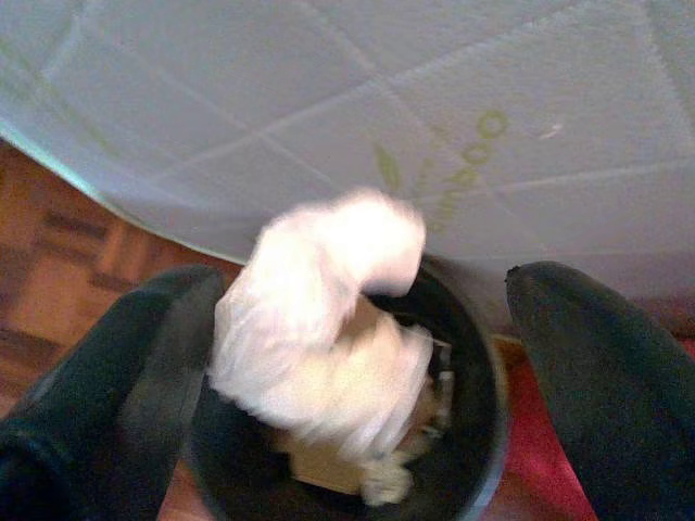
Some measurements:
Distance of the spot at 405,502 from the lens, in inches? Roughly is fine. about 18 inches
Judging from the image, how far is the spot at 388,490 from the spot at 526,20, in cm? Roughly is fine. about 47 centimeters
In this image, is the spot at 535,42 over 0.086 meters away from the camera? yes
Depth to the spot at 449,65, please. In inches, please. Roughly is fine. about 7 inches
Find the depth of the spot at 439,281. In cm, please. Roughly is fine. about 40 centimeters
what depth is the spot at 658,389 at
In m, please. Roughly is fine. about 0.06 meters
